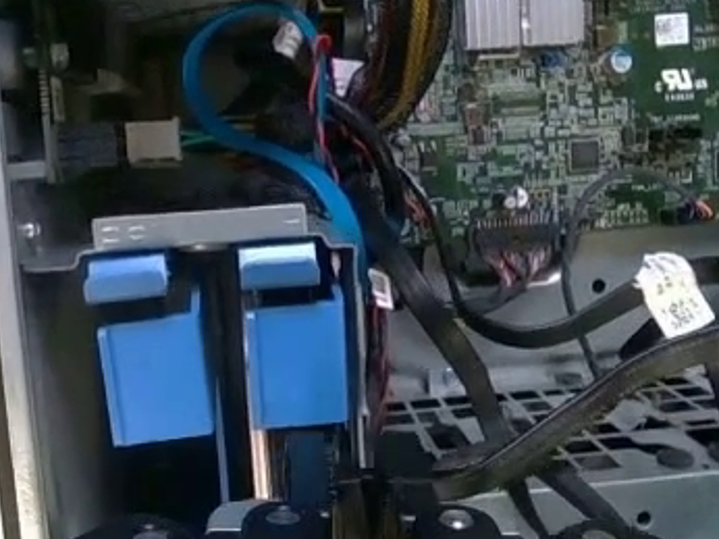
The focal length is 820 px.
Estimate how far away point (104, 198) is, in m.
0.214
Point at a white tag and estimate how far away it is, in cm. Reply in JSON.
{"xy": [668, 284], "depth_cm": 19.8}
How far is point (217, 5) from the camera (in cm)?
22.0
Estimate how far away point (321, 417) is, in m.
0.175
